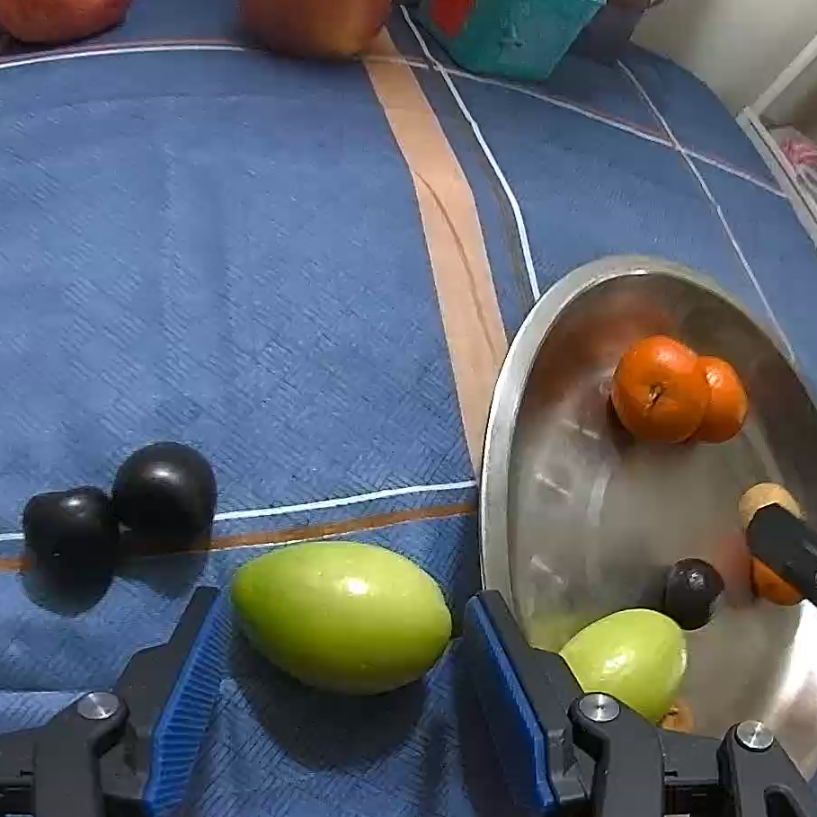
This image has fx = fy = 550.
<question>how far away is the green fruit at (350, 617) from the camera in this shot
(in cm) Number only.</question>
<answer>11.2</answer>
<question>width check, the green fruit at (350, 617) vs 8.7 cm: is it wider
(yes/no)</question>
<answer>no</answer>
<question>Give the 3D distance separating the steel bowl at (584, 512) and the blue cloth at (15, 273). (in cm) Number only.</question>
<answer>21.3</answer>
